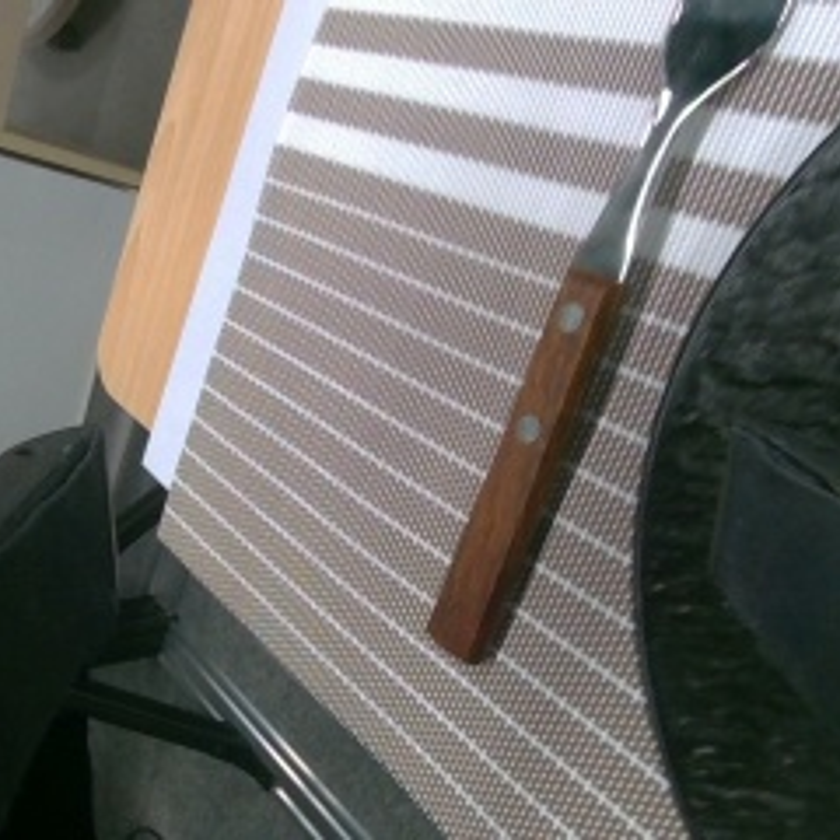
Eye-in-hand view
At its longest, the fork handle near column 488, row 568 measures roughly 9.8 centimeters.
